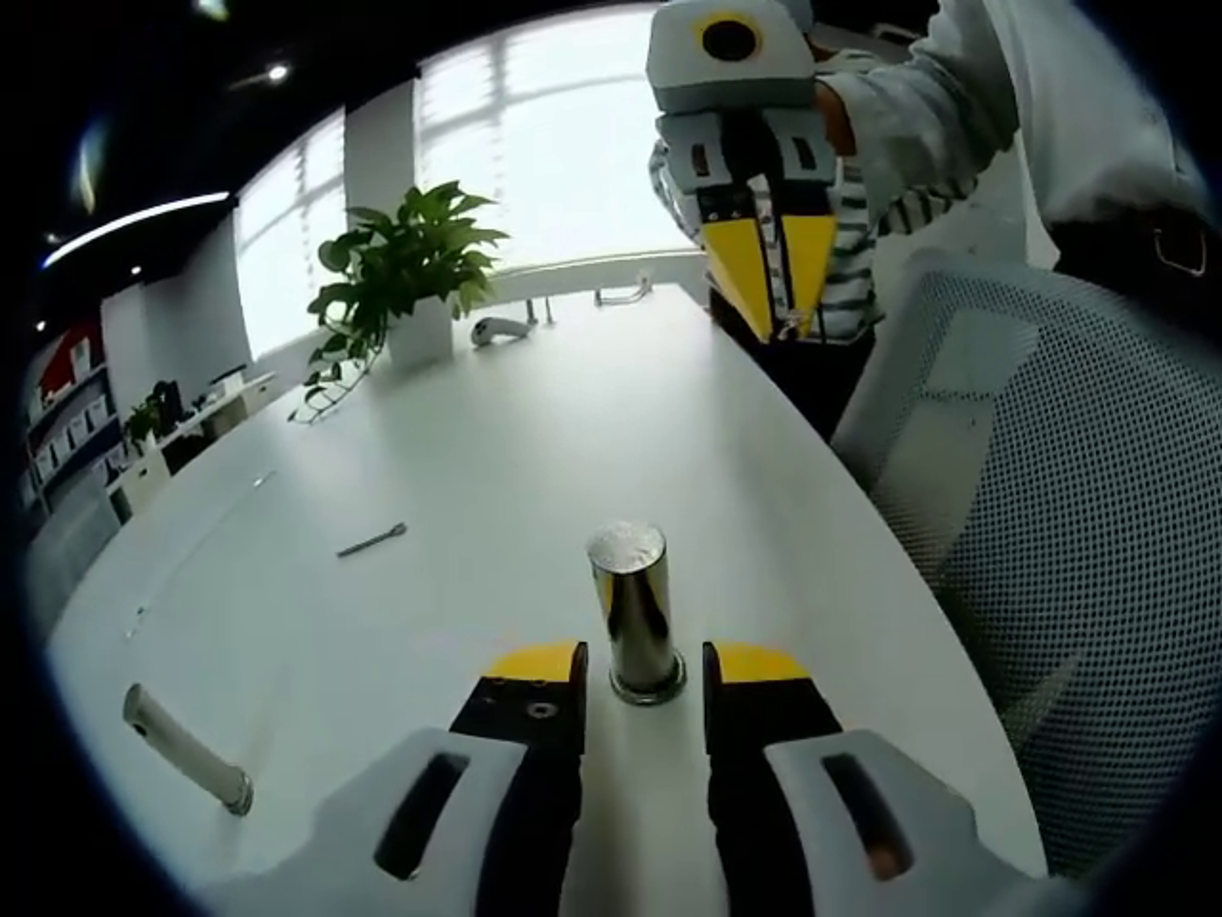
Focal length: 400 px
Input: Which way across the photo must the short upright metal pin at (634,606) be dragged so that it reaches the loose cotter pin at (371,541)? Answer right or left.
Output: Left.
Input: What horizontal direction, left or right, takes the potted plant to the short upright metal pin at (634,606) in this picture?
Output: Right.
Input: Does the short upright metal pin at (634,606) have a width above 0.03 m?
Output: No.
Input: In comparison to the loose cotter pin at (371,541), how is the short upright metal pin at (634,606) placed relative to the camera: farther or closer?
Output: Closer.
